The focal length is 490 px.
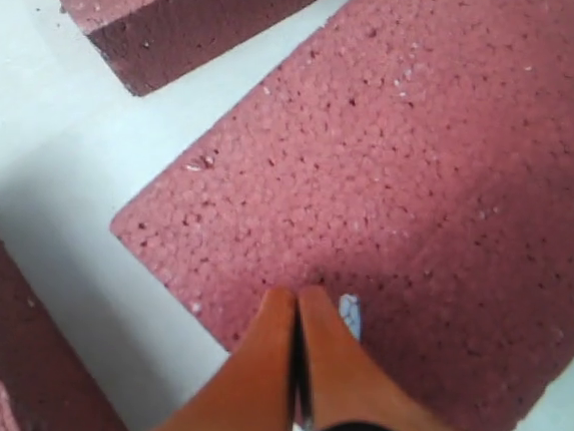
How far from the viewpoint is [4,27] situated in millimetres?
201

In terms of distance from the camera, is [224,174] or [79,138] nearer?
[224,174]

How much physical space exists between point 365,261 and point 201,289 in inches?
1.67

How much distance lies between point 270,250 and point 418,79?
0.06m

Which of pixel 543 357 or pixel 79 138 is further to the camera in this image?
pixel 79 138

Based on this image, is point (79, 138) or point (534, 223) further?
point (79, 138)

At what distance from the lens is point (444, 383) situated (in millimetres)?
123

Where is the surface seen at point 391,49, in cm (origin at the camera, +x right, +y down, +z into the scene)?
(3.0, -4.8, 14.0)

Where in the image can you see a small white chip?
[350,314]

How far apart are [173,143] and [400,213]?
10.1cm

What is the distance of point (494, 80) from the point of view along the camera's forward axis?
0.14 m

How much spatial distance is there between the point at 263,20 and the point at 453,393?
14.8 centimetres

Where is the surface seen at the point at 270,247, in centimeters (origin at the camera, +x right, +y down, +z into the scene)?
(-0.4, 0.8, 12.8)

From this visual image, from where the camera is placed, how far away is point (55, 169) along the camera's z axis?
0.627 feet

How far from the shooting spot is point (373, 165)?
13.4 cm

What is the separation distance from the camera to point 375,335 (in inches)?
4.92

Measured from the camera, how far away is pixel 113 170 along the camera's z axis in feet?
0.63

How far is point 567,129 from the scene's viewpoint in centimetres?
13.7
